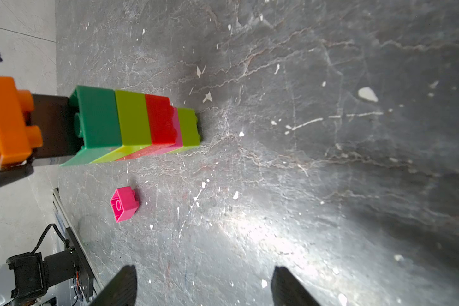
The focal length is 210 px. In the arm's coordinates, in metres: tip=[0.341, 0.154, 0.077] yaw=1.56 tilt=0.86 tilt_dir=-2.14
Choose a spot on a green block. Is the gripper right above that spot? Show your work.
Green block: pixel (132, 118)
Going straight down, the gripper lands at: (280, 232)
Error right in the picture ≈ -0.063 m
Error up in the picture ≈ 0.068 m
Picture right, in the arm's axes = (cos(yaw), sin(yaw)) = (cos(1.56), sin(1.56)) = (0.011, 1.000)
Picture up, in the arm's axes = (-sin(yaw), cos(yaw)) = (-1.000, 0.011)
Move = error right * picture right + error up * picture up = -0.063 * (0.011, 1.000) + 0.068 * (-1.000, 0.011) = (-0.069, -0.062) m
Target = tip + move = (0.341, 0.154) + (-0.069, -0.062) = (0.272, 0.092) m
Distance to move = sqrt((-0.069)^2 + (-0.062)^2) = 0.093 m
Lined up (within 0.02 m)? 0.093 >= 0.02, so no
